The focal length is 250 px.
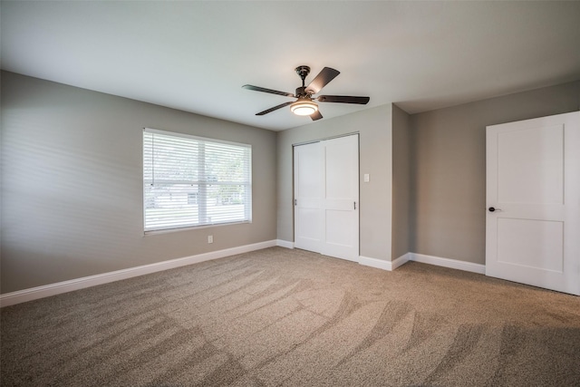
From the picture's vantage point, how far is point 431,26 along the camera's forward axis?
1.97 meters

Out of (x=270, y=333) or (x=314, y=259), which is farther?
(x=314, y=259)

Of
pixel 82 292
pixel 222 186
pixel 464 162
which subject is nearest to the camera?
pixel 82 292

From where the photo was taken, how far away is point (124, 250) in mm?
3400

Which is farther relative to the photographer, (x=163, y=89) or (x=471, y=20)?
(x=163, y=89)

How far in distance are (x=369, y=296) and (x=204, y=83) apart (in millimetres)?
3137

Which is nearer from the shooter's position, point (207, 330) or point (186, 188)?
point (207, 330)

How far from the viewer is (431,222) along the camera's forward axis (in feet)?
13.1

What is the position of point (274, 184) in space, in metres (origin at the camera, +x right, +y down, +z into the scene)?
(-0.34, -0.19, 5.34)

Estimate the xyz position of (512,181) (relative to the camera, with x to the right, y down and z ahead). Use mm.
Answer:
(2834, -150, 3168)

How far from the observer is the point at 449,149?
151 inches

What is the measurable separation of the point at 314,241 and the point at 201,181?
7.63ft

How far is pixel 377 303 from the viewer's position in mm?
2627

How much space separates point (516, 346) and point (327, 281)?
184 centimetres

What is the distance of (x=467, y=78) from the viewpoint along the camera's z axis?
2.85 metres

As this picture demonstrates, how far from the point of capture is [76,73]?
271 cm

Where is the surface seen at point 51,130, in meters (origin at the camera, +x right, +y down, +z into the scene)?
(-2.76, -0.73, 2.88)

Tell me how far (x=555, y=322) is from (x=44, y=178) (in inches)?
211

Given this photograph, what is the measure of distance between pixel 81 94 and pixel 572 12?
4802 mm

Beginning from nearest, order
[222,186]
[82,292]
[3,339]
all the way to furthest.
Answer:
[3,339] < [82,292] < [222,186]

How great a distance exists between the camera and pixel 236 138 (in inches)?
183

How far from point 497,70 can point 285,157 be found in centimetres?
346

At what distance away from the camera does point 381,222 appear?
149 inches
